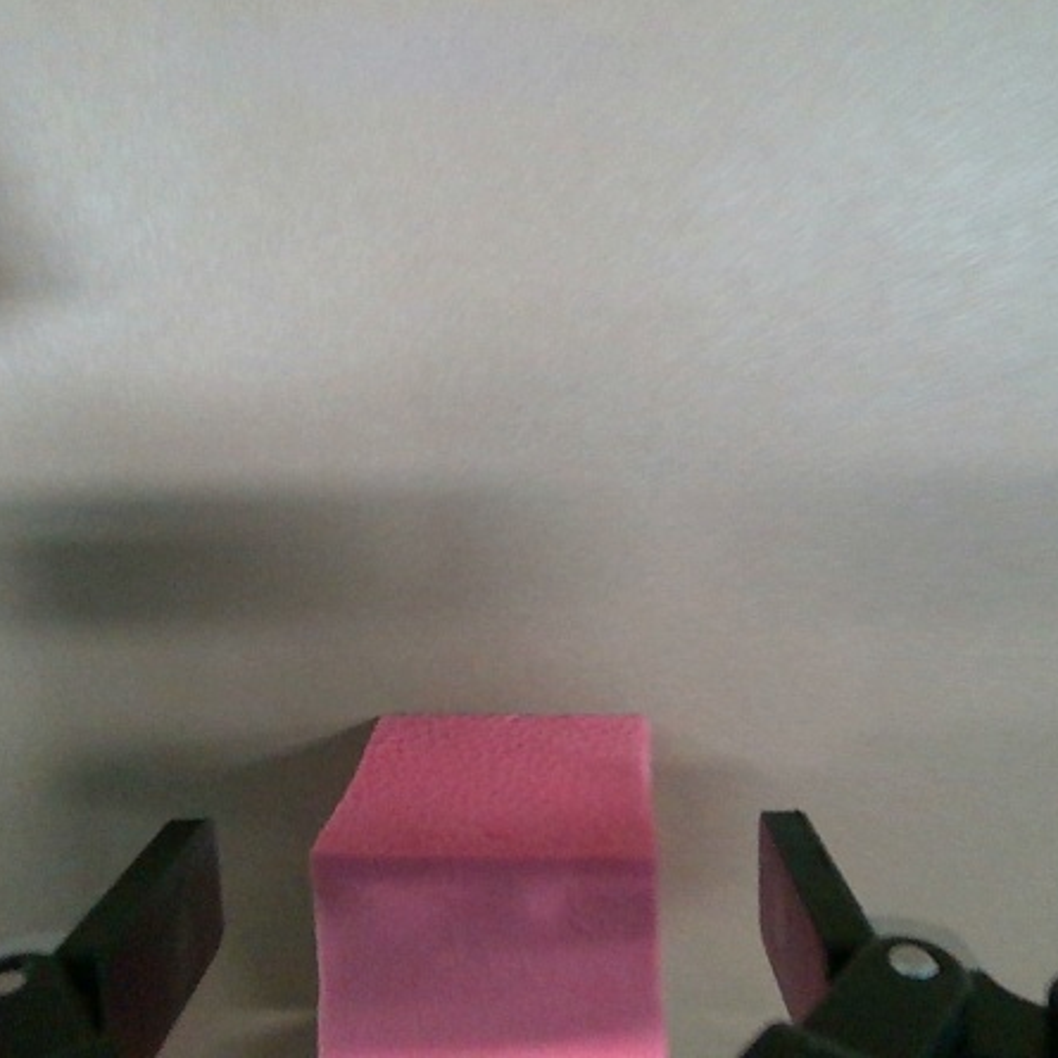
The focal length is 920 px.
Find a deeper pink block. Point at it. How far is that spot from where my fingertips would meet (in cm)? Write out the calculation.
Where the fingertips would meet: pixel (492, 826), depth ≈ 16.4 cm
Deeper pink block: pixel (486, 854), depth ≈ 14.4 cm
Forward = object depth - fingertip depth = 14.4 - 16.4 = -2.0 cm
Right of the fingertips ≈ 0.0 cm
Down from the fingertips ≈ -0.3 cm
Straight-line distance = √(forward² + right² + down²) = √((-2.0)² + 0.0² + (-0.3)²) = 2.0 cm
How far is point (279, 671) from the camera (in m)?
0.21
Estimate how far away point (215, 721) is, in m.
0.21
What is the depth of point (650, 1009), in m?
0.14
